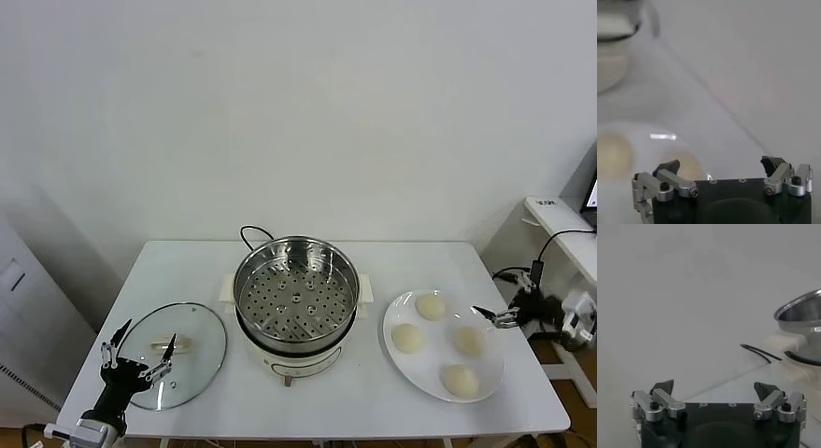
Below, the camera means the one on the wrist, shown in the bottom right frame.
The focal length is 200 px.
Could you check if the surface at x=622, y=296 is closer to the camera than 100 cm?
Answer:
yes
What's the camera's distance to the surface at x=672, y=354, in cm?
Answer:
63.9 cm
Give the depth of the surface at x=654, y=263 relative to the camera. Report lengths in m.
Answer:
0.582 m
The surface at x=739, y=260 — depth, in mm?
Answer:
630 mm
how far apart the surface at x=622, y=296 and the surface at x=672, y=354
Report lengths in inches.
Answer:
9.1 in
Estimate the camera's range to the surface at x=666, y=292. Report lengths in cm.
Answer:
60.2 cm
